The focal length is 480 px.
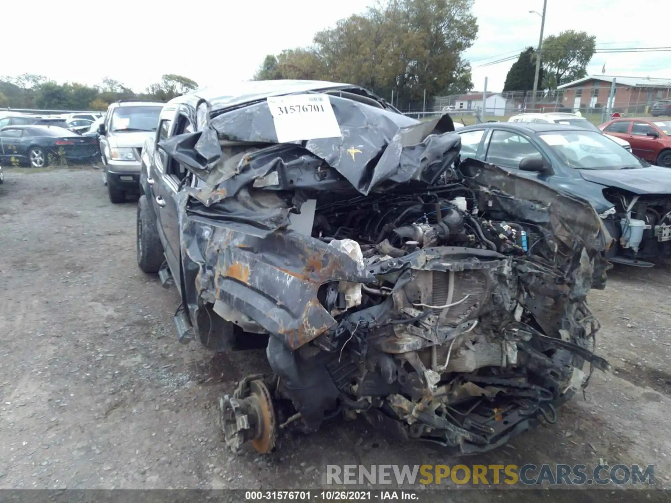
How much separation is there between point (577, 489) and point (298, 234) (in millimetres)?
2108

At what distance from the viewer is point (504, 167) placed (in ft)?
21.1

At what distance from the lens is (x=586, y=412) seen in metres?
3.31

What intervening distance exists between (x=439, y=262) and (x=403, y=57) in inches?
1532

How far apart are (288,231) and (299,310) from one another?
50 cm

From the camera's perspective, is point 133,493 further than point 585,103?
No

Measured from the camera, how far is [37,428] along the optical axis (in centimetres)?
306

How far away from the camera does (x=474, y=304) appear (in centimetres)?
250

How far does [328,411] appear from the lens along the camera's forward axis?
262 cm

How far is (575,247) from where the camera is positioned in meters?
2.91

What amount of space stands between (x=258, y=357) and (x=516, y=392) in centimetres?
202

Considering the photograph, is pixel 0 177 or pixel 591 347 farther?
pixel 0 177

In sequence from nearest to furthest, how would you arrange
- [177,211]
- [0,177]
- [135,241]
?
[177,211]
[135,241]
[0,177]

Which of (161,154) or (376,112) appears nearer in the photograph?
(376,112)

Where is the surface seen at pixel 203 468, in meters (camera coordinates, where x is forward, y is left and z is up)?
(2.75, 0.76, -1.25)

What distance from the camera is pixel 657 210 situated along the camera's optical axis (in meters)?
5.73

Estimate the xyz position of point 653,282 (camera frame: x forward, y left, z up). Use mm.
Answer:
(5660, -3755, -365)

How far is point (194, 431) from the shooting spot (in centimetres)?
306

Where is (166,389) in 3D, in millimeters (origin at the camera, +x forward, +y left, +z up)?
(3486, 1231, -1007)

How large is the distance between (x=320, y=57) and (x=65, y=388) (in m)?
43.3

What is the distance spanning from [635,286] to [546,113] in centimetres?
1086

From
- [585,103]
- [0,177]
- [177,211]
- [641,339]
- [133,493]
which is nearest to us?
[133,493]

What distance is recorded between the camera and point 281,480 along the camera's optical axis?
2.69m
